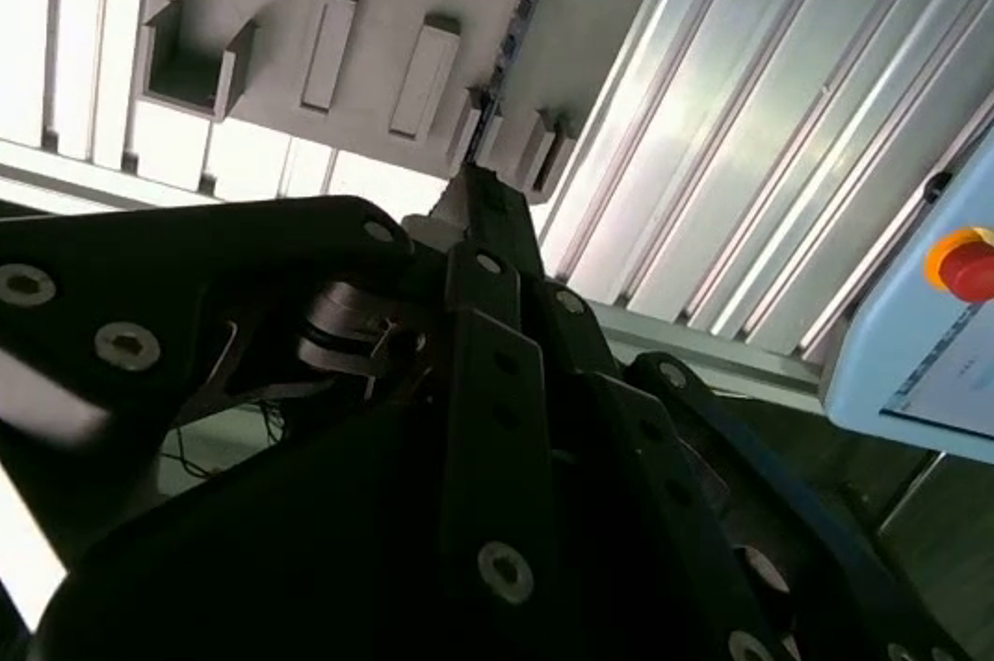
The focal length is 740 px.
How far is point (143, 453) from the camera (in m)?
0.076
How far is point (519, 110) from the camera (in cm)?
35.3
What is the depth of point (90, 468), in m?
0.074
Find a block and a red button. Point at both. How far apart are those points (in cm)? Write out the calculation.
Block: pixel (435, 49), depth ≈ 32.7 cm
Red button: pixel (976, 270), depth ≈ 34.8 cm
Gap in the image plane ≈ 27.7 cm
Depth gap = 34.8 − 32.7 = 2.1 cm
Distance = √(gap in the image plane² + depth gap²) = √(27.7² + 2.1²) = 27.8 cm
